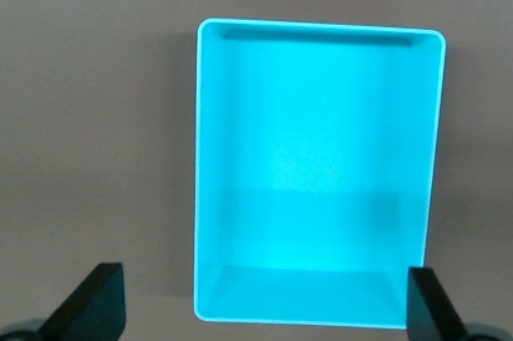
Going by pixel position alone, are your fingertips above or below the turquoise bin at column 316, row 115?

Below

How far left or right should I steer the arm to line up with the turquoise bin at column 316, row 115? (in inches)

Right: 1.2 inches

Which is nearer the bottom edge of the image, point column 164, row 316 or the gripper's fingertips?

Point column 164, row 316

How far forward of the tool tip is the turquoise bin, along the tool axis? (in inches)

14.9 inches

